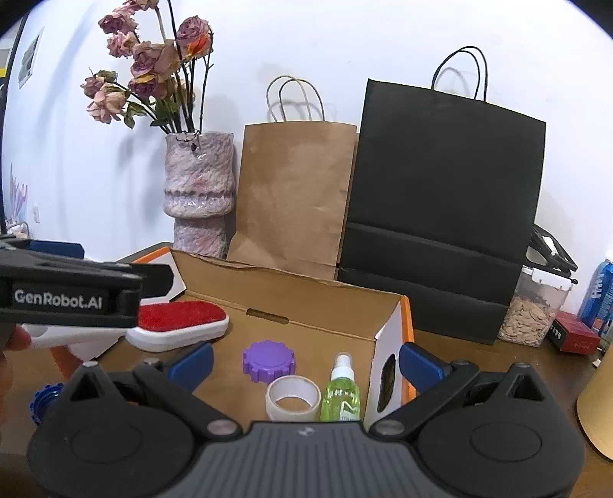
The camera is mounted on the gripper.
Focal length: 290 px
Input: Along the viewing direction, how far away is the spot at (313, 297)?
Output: 342 mm.
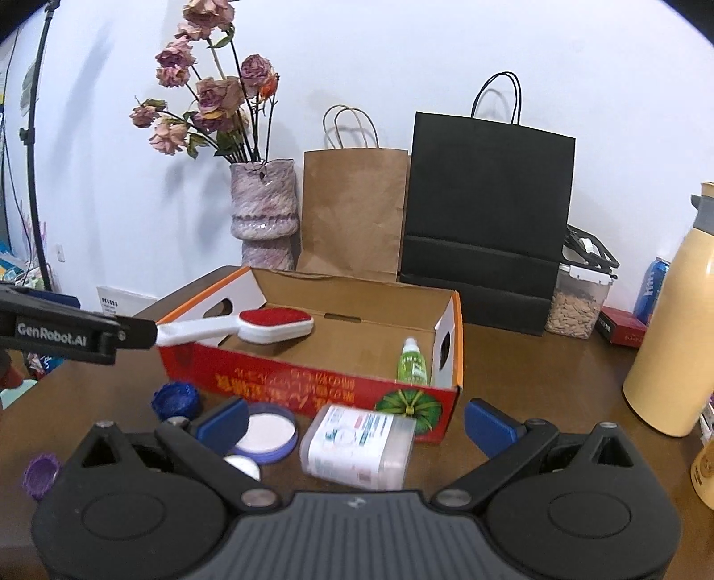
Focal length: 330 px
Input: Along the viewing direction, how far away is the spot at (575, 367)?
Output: 410 mm.
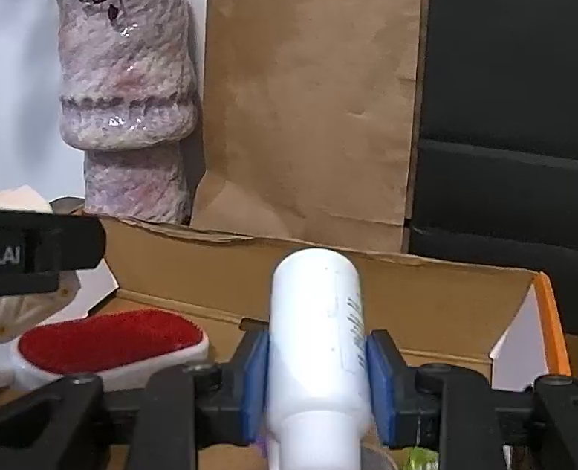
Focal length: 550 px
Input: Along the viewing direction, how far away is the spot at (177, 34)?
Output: 462 mm.
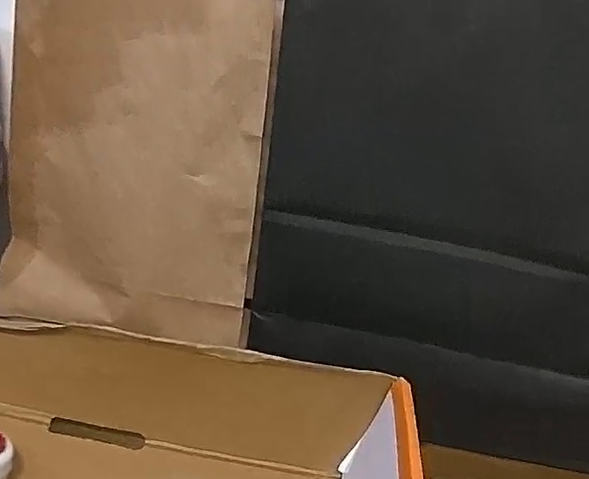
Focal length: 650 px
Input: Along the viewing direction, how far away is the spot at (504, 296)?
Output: 369 mm.
